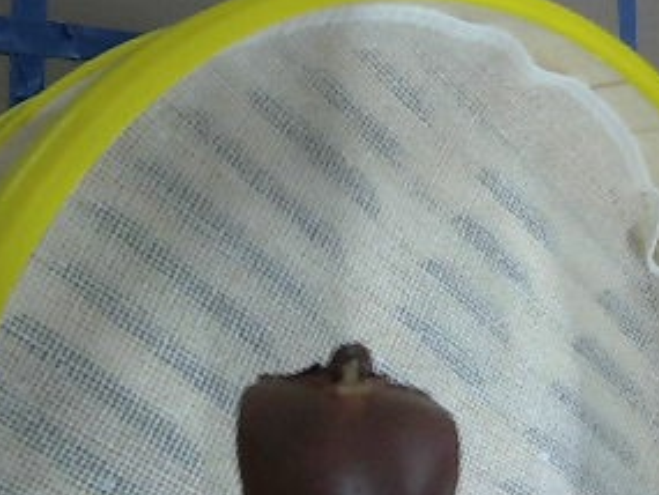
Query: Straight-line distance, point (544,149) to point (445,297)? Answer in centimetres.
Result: 4.5 cm.
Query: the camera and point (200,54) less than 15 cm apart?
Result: No.
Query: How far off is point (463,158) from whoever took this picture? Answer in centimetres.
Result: 25.4 cm.
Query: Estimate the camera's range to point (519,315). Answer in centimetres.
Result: 26.7 cm.
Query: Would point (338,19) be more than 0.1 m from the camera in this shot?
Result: Yes.
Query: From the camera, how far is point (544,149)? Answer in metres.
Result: 0.263 m.
